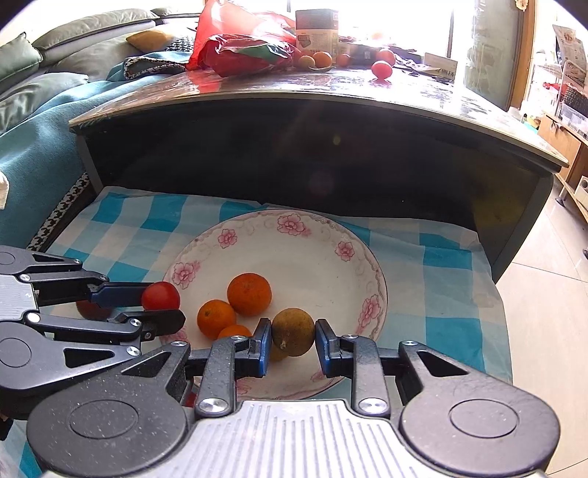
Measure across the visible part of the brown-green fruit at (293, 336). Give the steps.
Physical size ≈ 2.6 cm
Edges: (293, 307), (293, 356)
Size in pixels = 356 - 307 = 49 px
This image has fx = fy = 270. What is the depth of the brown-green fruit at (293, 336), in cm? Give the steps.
Depth = focal length · physical size / size in pixels = 270 · 2.6 / 49 = 14.3 cm
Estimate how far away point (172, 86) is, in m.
0.299
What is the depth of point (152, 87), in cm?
35.0
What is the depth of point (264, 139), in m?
0.250
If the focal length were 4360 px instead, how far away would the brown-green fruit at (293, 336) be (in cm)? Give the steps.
Depth = focal length · physical size / size in pixels = 4360 · 2.6 / 49 = 231.3 cm
